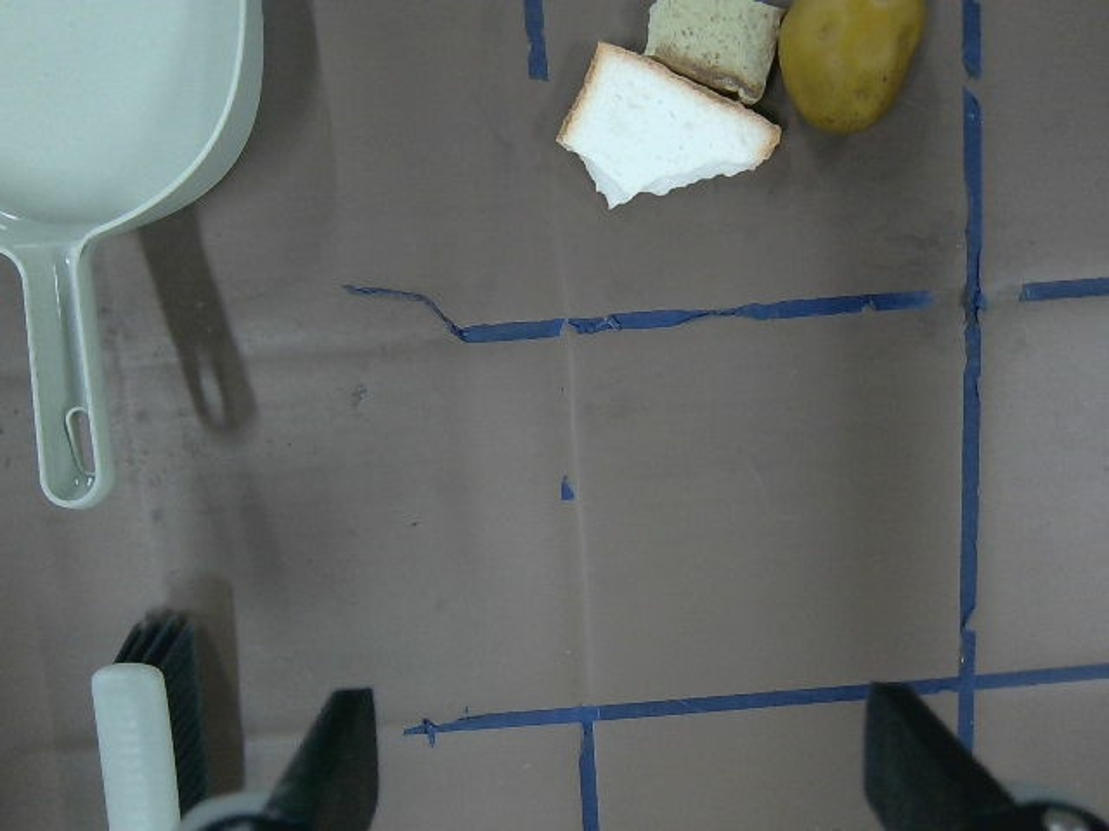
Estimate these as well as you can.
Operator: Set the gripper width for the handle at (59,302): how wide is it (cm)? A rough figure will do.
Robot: 3 cm
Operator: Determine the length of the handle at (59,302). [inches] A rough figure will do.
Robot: 5 in
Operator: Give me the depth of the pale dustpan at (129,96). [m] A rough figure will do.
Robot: 0.43 m
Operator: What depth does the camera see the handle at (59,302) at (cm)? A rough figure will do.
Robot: 39 cm
